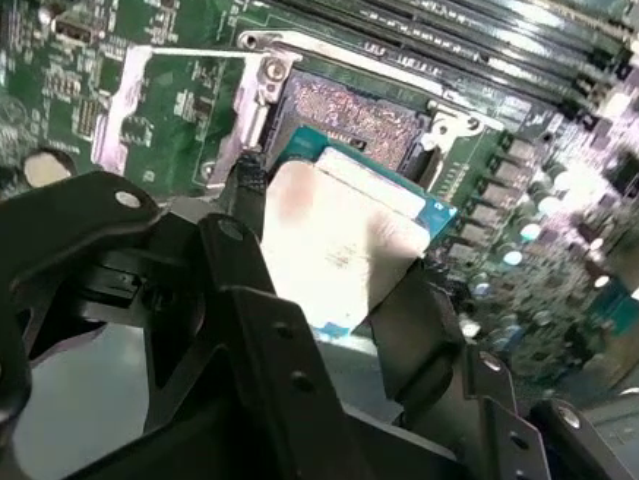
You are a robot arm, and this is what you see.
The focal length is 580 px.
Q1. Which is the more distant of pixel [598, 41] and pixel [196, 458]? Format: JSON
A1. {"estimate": "pixel [598, 41]"}

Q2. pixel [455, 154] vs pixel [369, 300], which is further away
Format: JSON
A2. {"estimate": "pixel [455, 154]"}

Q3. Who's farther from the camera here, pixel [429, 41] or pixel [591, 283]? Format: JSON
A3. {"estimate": "pixel [591, 283]"}

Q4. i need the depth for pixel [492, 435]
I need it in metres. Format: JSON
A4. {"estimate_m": 0.091}

